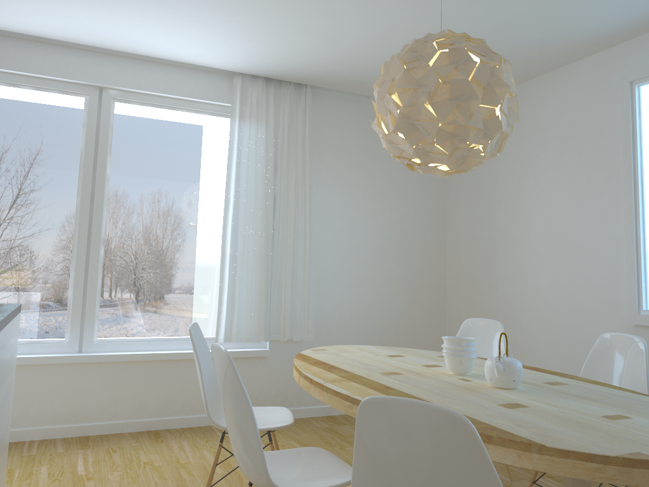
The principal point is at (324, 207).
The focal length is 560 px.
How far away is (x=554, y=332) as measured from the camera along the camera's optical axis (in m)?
4.00

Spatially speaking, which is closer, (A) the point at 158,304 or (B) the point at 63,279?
(B) the point at 63,279

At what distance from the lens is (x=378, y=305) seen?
4.86 m

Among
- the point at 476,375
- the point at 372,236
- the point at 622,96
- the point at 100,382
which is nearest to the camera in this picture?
the point at 476,375

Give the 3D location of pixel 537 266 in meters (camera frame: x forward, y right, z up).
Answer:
(4.19, 1.59, -0.43)

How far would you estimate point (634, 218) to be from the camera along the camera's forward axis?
11.3 ft

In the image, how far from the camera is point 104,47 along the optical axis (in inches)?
158

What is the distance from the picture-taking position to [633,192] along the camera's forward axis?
136 inches

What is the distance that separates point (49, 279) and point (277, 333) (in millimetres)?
1688

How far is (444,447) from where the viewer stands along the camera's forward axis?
110cm

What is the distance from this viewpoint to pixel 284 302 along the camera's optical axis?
174 inches

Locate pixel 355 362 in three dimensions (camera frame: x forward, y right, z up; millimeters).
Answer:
(2715, 152, -747)

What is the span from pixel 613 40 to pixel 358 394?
9.75 feet

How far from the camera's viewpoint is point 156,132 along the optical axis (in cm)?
431

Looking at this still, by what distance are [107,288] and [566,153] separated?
3.45m

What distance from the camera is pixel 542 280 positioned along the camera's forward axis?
413 cm

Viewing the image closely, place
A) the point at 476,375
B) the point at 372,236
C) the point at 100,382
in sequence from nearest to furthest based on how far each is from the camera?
the point at 476,375
the point at 100,382
the point at 372,236

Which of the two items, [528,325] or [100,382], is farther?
[528,325]

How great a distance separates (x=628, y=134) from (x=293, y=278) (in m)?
2.56

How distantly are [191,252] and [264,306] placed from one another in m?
0.70

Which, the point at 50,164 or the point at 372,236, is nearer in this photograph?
the point at 50,164

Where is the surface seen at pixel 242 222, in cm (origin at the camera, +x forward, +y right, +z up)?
(433, -63, -11)

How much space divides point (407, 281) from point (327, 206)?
1011mm
